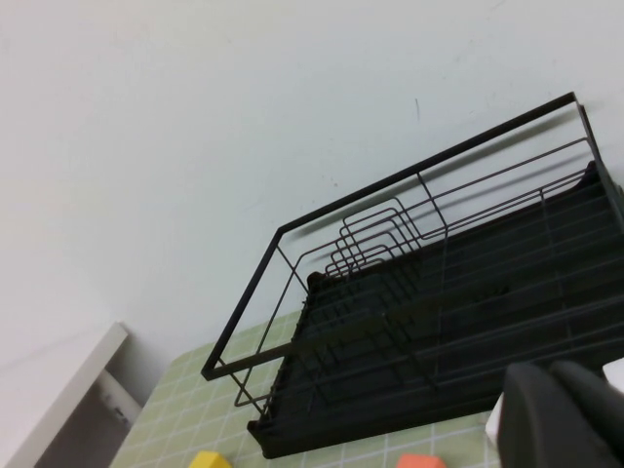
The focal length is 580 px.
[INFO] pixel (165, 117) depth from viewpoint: 80.2 centimeters
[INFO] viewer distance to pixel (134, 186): 87.2 centimeters
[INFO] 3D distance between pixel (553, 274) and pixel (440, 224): 20.5 centimeters
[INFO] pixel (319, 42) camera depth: 69.9 centimeters
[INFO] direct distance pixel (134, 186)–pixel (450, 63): 47.9 centimeters
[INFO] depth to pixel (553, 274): 61.1 centimeters
